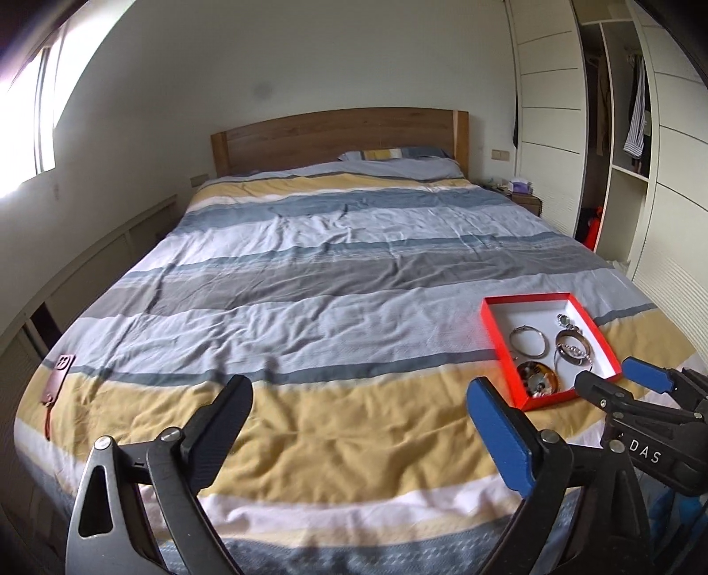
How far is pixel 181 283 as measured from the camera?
2.012 feet

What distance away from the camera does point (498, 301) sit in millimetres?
434

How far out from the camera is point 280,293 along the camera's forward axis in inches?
21.42

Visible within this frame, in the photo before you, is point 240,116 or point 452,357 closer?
point 452,357

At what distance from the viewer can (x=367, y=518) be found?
0.629 ft

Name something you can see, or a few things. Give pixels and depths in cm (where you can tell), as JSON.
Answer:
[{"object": "wooden headboard", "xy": [336, 133], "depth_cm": 159.8}, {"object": "brown leather strap", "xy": [55, 385]}]

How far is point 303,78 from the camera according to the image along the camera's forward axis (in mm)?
1386

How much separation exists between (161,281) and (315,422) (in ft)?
2.084

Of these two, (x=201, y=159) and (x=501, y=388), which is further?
(x=201, y=159)

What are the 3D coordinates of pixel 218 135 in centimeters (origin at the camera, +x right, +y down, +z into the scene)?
(-101.0, -118.7, 149.2)

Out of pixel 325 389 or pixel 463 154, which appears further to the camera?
pixel 463 154

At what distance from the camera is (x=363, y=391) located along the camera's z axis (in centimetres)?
34.0

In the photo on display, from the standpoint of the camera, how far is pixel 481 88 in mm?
1440

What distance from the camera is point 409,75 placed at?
1411 millimetres

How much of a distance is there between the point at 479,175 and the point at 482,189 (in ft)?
2.564

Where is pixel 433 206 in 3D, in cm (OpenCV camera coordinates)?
(29.8, -38.2, 102.7)

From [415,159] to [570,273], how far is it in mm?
1323

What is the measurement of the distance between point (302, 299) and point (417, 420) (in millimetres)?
325
